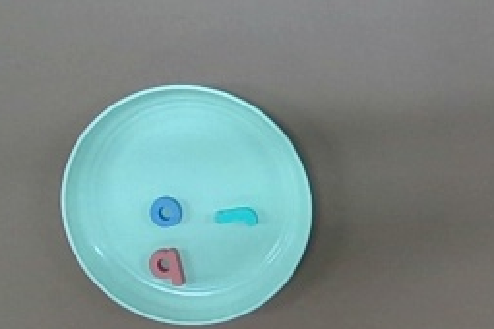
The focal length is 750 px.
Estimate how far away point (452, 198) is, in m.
0.61
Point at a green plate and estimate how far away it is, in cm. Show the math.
Pixel: (183, 190)
Edges: (62, 205), (310, 205)
Apparent span = 310 - 62 = 248 px
True span: about 19.7 cm
Depth = focal length * true span / apparent span = 750 * 19.7 / 248 = 59.6 cm
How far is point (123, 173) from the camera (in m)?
0.61
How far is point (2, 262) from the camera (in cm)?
63.6
